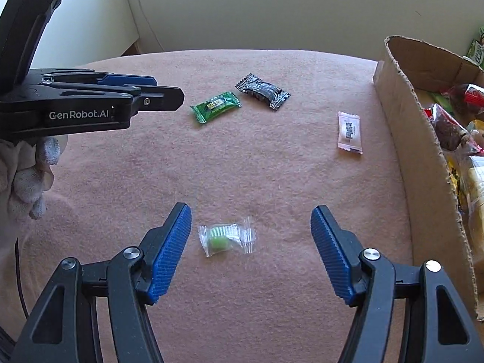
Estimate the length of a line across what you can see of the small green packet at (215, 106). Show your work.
Physical size: about 4.5 cm
Edge pixels: (196, 115), (236, 97)
Apparent size = sqrt((236 - 196)^2 + (115 - 97)^2) = 44 px
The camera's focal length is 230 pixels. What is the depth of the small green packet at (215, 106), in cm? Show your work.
Depth = focal length * physical size / apparent size = 230 * 4.5 / 44 = 23.5 cm
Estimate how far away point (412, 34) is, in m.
0.518
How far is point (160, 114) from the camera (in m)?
0.227
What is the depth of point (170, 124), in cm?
21.8
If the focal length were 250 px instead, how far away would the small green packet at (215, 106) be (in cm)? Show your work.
Depth = focal length * physical size / apparent size = 250 * 4.5 / 44 = 25.6 cm
